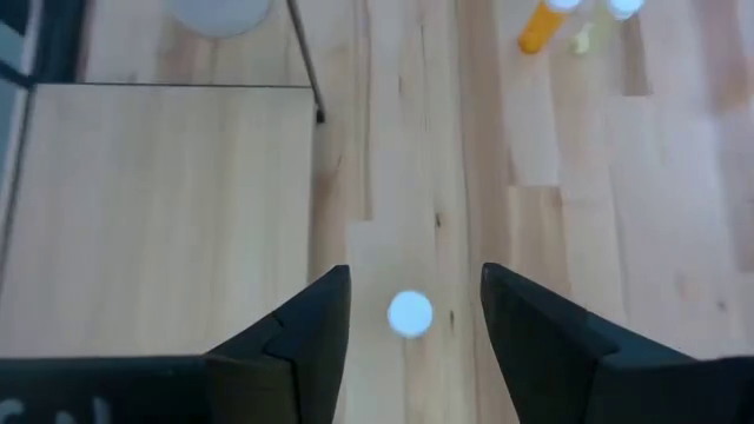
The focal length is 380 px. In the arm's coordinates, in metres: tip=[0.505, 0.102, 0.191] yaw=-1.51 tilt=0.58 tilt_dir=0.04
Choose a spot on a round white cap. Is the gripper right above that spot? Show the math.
Round white cap: pixel (409, 311)
Going straight down, the gripper lands at: (392, 296)
Gap right in the image ~ 0.008 m
Gap up in the image ~ -0.011 m
Image right, in the arm's axes = (cos(yaw), sin(yaw)) = (cos(-1.51), sin(-1.51)) = (0.061, -0.998)
Image up, in the arm's axes = (-sin(yaw), cos(yaw)) = (0.998, 0.061)
Move = gap right * image right + gap up * image up = 0.008 * (0.061, -0.998) + (-0.011) * (0.998, 0.061) = (-0.010, -0.009) m
Goal = tip + move = (0.505, 0.102) + (-0.010, -0.009) = (0.495, 0.093) m
Distance to move = sqrt((-0.010)**2 + (-0.009)**2) = 0.013 m
Lined up (within 0.02 m)? 0.013 < 0.02, so yes
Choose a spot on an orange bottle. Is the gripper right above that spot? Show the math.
Orange bottle: pixel (537, 34)
Going straight down, the gripper lands at: (392, 296)
Gap right in the image ~ 0.120 m
Gap up in the image ~ 0.209 m
Image right, in the arm's axes = (cos(yaw), sin(yaw)) = (cos(-1.51), sin(-1.51)) = (0.061, -0.998)
Image up, in the arm's axes = (-sin(yaw), cos(yaw)) = (0.998, 0.061)
Move = gap right * image right + gap up * image up = 0.120 * (0.061, -0.998) + 0.209 * (0.998, 0.061) = (0.216, -0.107) m
Goal = tip + move = (0.505, 0.102) + (0.216, -0.107) = (0.721, -0.005) m
Distance to move = sqrt(0.216**2 + (-0.107)**2) = 0.241 m
Lined up (within 0.02 m)? 0.241 >= 0.02, so no
